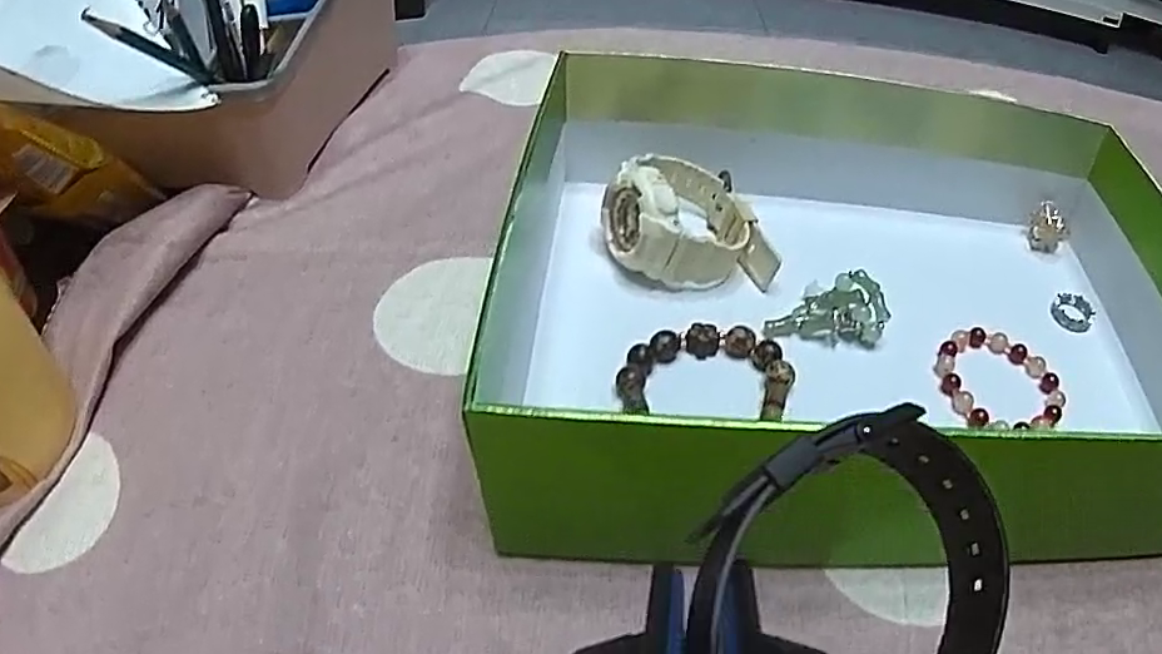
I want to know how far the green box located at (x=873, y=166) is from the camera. Roughly 35.9 cm from the viewpoint.
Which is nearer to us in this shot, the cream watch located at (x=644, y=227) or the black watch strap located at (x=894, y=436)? Should be the black watch strap.
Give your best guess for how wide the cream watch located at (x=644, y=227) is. 8.0 cm or so.
